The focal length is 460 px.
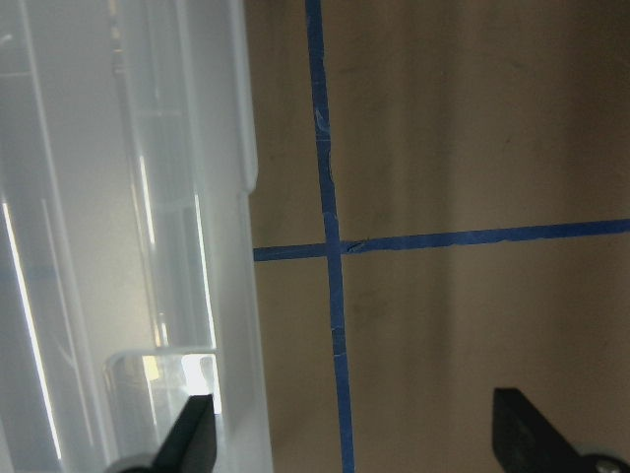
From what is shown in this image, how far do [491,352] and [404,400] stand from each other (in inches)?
3.01

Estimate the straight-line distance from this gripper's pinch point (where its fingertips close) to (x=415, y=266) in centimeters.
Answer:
18.2

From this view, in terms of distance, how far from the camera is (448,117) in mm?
302

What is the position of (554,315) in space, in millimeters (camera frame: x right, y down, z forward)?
(176, 58, 337)

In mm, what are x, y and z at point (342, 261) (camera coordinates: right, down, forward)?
(18, 17, 327)

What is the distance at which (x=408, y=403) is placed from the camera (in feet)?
1.170

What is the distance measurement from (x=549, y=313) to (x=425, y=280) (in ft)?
0.318

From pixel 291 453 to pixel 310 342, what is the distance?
0.325ft

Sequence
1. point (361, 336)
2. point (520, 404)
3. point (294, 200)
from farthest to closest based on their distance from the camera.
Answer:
point (361, 336) > point (294, 200) > point (520, 404)

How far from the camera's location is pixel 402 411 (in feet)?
1.176

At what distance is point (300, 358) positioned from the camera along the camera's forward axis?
1.135 feet

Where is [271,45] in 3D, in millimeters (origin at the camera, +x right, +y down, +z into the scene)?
(-29, -122, 290)

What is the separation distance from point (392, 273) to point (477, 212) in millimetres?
73

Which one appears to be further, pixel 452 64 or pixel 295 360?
pixel 295 360

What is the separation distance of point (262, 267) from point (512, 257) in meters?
0.179

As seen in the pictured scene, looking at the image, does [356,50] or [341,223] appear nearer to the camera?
[356,50]

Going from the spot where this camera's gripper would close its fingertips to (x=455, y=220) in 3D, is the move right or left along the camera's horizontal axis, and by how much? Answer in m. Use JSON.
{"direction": "right", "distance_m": 0.085}

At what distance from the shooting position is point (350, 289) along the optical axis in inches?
13.09

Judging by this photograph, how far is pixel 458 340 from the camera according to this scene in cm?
34.3

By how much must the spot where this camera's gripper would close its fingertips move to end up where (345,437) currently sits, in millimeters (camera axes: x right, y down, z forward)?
(11, 101, 203)

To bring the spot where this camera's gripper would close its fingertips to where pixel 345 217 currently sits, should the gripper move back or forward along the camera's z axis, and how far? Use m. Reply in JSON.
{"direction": "forward", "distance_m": 0.158}

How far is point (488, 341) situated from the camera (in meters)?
0.343

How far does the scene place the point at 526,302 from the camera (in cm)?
33.5

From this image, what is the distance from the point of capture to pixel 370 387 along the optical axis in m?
0.353

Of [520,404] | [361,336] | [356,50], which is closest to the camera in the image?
[520,404]

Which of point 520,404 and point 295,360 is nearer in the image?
point 520,404

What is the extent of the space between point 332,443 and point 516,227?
21.9 cm
